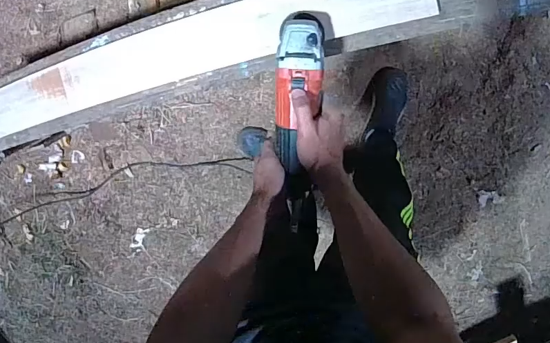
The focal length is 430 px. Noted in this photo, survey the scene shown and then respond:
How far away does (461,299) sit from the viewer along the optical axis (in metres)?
1.414

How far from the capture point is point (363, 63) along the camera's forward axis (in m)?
1.206

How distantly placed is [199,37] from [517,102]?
0.995 m

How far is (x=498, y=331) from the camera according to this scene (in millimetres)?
1506

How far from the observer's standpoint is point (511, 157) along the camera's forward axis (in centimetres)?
120.7

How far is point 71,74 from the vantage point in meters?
0.672

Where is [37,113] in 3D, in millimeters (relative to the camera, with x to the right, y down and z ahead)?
(-442, -98, 702)

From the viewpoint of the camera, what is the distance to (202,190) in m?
1.318

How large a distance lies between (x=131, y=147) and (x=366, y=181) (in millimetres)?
693

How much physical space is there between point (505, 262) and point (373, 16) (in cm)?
117.4

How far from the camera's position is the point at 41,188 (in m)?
1.314

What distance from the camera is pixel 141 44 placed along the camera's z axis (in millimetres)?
660

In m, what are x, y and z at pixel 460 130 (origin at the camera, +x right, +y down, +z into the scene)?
(0.555, -0.116, 1.188)

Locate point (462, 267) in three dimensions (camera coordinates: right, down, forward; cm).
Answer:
(65.0, 34.7, 137.1)

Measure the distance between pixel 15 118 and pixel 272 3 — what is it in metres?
0.531

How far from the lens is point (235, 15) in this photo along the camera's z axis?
625mm
